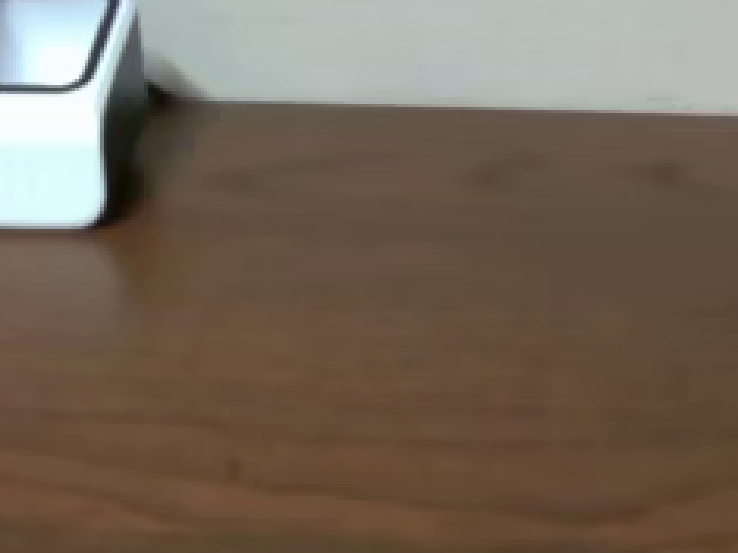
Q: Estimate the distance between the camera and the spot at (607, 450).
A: Estimated at 354 mm.
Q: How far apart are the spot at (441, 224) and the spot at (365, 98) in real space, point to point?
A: approx 150 mm
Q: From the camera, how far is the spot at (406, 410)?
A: About 376 mm from the camera.
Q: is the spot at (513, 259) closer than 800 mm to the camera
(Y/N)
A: Y
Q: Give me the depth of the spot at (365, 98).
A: Estimated at 610 mm.
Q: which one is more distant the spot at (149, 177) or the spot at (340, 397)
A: The spot at (149, 177), I'd say.
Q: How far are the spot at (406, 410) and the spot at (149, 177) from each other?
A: Around 229 mm.
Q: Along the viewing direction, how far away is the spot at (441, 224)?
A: I'd estimate 489 mm.
